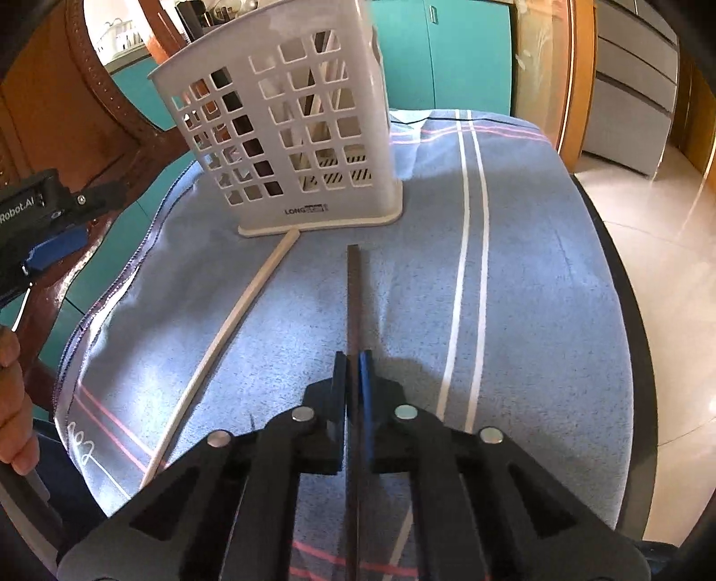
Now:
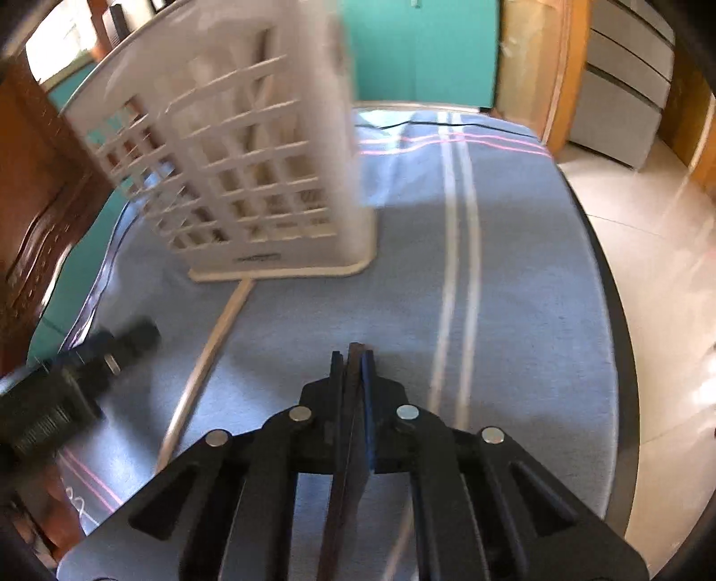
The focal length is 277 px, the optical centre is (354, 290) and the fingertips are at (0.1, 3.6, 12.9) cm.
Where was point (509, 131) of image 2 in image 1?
[516, 124]
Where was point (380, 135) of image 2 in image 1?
[406, 129]
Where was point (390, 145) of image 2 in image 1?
[414, 136]
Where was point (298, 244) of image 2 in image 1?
[342, 195]
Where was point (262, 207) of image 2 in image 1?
[315, 160]
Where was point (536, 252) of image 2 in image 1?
[541, 223]
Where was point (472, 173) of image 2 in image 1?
[480, 152]
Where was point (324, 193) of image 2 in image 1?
[365, 148]
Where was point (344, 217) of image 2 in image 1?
[382, 170]
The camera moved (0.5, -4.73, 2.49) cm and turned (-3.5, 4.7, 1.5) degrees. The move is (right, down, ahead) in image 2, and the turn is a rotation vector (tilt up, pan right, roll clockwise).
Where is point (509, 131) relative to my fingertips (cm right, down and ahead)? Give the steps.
Same point in image 1: (516, 124)
Lens distortion: too large to triangulate
Depth: about 19.3 cm
Right of the camera: about 14.3 cm
Down from the camera: about -14.6 cm
From the fingertips = (right, down, depth) - fingertips = (14.3, -14.6, 19.3) - (0.1, 3.6, 12.9) = (14.2, -18.2, 6.4) cm
Between the fingers? no
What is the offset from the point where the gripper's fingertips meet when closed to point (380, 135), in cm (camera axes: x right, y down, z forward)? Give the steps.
Same point in image 1: (406, 129)
Lens distortion: too large to triangulate
Depth: about 21.9 cm
Right of the camera: about 2.4 cm
Down from the camera: about -13.9 cm
From the fingertips = (right, down, depth) - fingertips = (2.4, -13.9, 21.9) - (0.1, 3.6, 12.9) = (2.3, -17.5, 9.0) cm
Between the fingers? no
